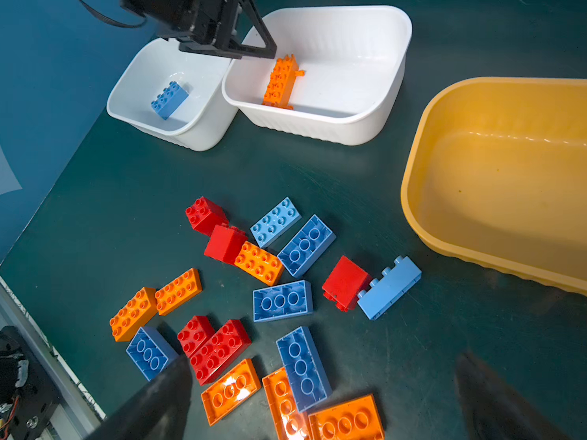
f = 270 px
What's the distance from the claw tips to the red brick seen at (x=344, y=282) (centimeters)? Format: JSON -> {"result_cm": 17.8}
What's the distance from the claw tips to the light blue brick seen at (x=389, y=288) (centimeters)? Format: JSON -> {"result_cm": 17.3}
